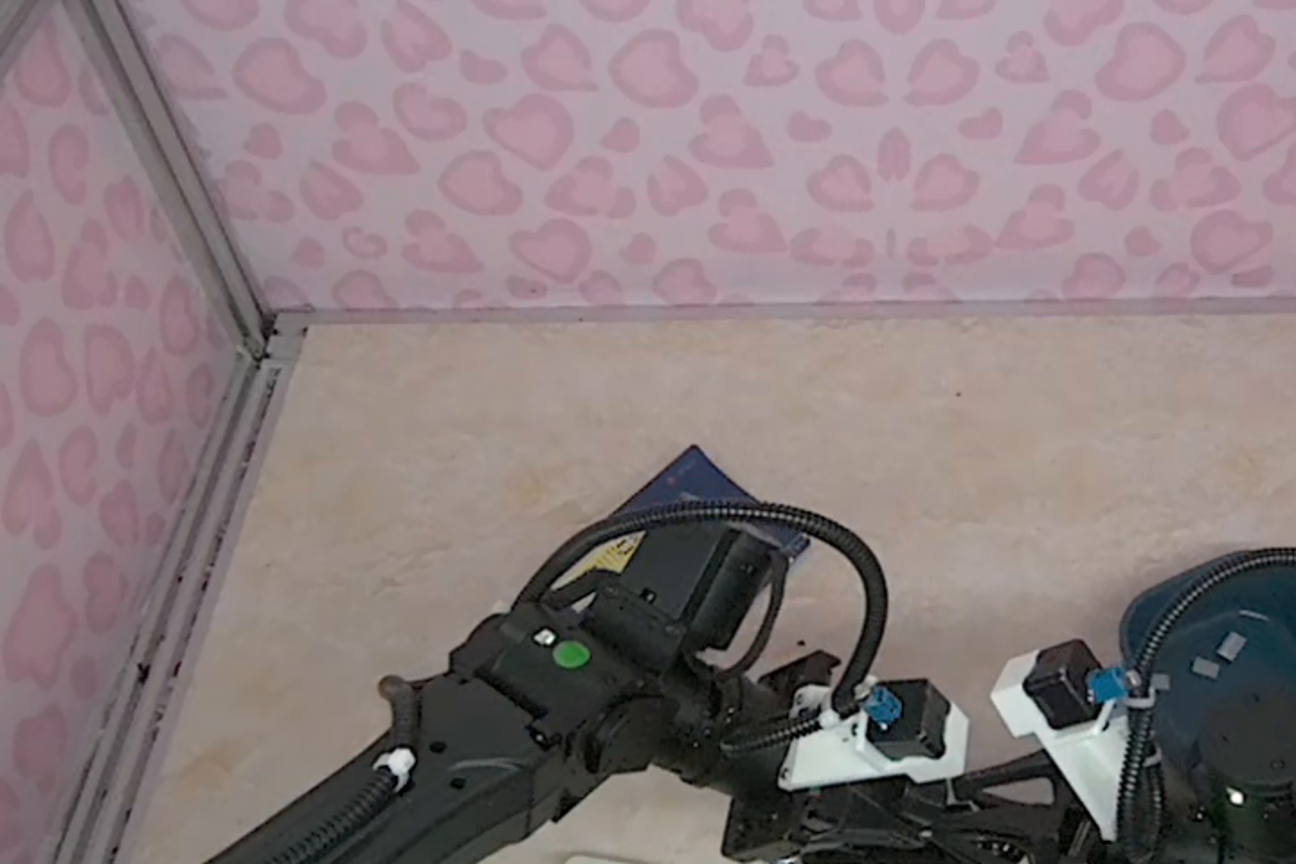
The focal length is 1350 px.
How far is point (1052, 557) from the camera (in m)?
1.070
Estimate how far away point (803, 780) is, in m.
0.661
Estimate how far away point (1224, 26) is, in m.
1.053
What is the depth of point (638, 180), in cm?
115.8
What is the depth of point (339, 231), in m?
1.200
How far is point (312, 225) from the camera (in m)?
1.191
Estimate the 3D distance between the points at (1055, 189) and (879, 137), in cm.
16.5
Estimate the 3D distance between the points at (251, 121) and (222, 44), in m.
0.071
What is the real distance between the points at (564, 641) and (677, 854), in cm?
38.0
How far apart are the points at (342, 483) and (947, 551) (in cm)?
50.7
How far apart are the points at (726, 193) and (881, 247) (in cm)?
15.3
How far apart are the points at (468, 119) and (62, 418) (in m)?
0.384
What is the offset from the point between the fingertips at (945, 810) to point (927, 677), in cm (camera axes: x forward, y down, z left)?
-10.5, -9.2, 1.8
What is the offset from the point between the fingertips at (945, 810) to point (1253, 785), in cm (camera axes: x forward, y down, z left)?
-15.8, -5.6, -11.7
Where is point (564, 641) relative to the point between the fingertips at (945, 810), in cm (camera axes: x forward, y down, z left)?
-14.5, -11.5, 17.9
